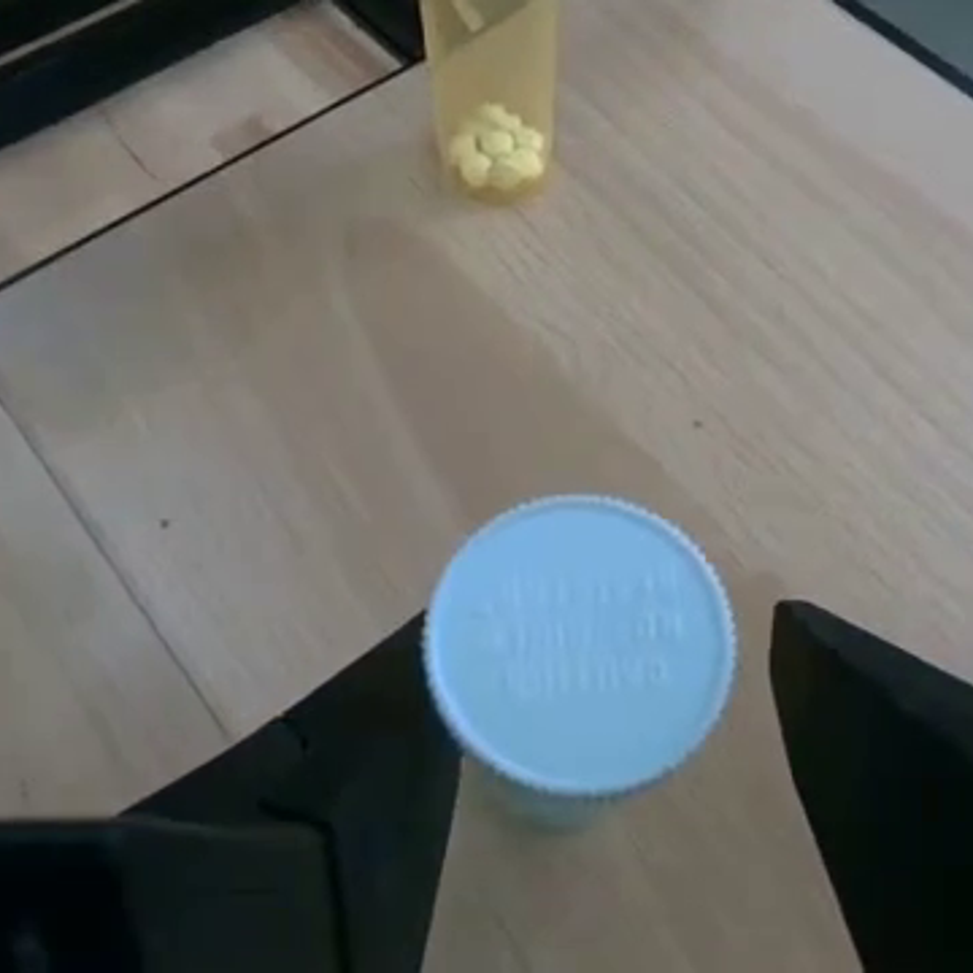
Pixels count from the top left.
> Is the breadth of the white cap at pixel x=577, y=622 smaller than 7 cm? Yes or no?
Yes
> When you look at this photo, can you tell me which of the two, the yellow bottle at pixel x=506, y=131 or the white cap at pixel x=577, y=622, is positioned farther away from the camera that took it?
The yellow bottle.
